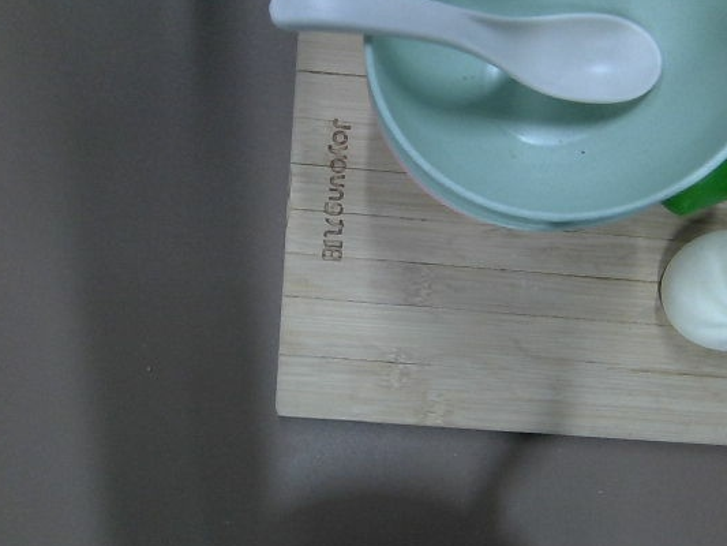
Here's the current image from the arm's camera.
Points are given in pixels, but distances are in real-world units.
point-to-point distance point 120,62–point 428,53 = 16.4 centimeters
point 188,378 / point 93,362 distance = 5.1 centimeters
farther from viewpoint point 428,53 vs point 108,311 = point 108,311
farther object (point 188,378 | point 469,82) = point 188,378
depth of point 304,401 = 33.1 centimeters
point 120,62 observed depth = 31.9 centimeters
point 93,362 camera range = 34.1 centimeters
